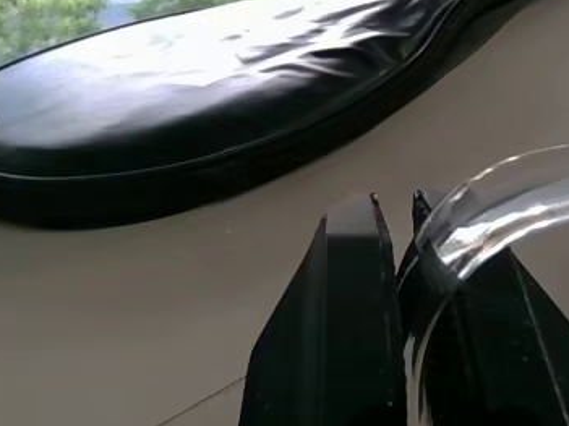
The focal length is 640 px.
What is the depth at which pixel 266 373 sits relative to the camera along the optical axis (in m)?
0.067

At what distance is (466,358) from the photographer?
2.56 inches

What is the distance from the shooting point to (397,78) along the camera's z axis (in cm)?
27.8

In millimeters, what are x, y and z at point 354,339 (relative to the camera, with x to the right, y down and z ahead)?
(7, 13, 65)

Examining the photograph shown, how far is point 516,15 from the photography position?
38.1 centimetres

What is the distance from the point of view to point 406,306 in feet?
0.259

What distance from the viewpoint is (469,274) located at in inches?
2.86

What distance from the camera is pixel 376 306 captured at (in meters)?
0.068

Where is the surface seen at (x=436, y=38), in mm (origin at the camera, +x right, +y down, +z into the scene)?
(75, -85, 302)

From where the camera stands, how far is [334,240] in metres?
0.078

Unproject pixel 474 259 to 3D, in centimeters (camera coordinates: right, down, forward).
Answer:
(2.2, 0.6, 7.4)

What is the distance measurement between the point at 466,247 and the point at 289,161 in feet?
0.556

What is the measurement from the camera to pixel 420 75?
29.1 centimetres
